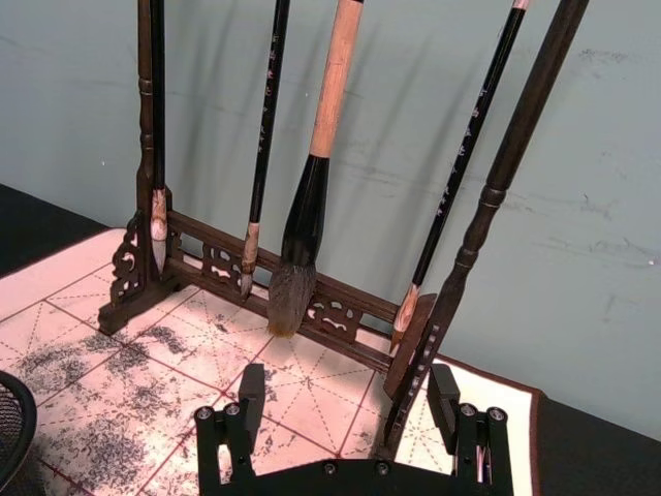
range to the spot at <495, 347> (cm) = 39.5
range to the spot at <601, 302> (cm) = 34.7
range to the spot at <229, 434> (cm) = 12.9
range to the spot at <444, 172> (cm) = 34.8
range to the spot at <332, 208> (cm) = 39.8
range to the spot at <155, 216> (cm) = 31.6
